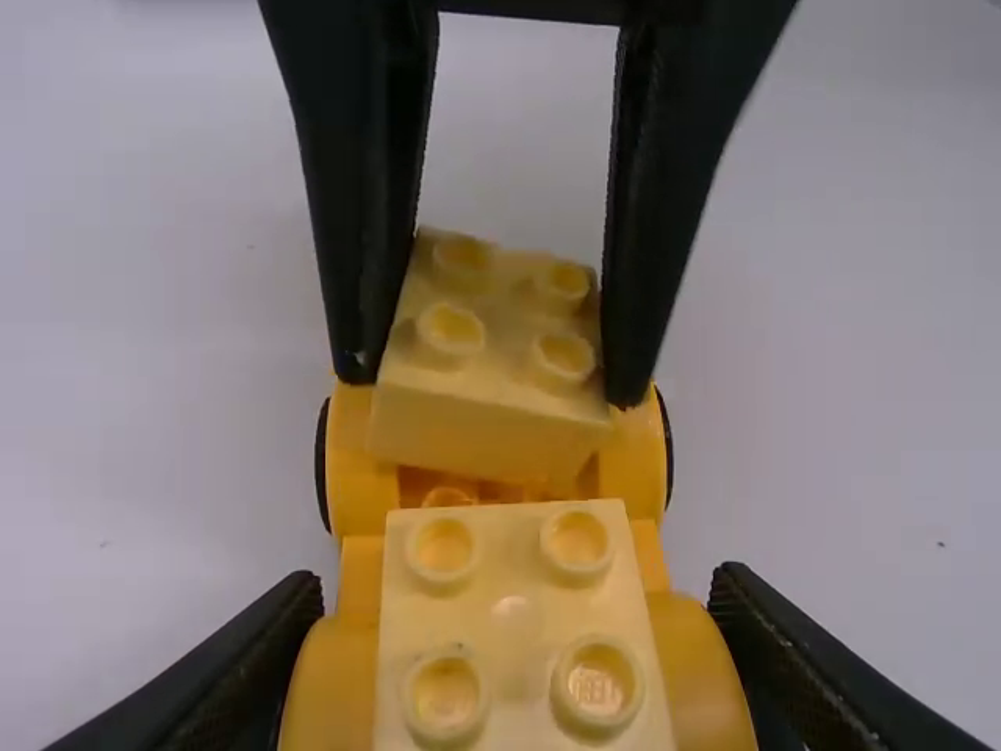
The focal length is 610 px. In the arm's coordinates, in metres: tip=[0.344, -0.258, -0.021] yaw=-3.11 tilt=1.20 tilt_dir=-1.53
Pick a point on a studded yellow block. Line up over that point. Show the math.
Studded yellow block: at (509, 626)
Going straight down, the gripper lands at: (517, 603)
Offset right in the picture ≈ 0.000 m
Offset up in the picture ≈ -0.013 m
Picture right, in the arm's axes = (cos(yaw), sin(yaw)) = (cos(-3.11), sin(-3.11)) = (-1.000, -0.032)
Picture up, in the arm's axes = (-sin(yaw), cos(yaw)) = (0.032, -1.000)
Move = offset right · picture right + offset up · picture up = 0.000 · (-1.000, -0.032) + (-0.013) · (0.032, -1.000) = (0.000, 0.013) m
New position = tip + move = (0.344, -0.258) + (0.000, 0.013) = (0.344, -0.245) m
Length of the move = √(0.000² + 0.013²) = 0.013 m
Lined up to begin with (within 0.02 m)? 0.013 < 0.02, so yes
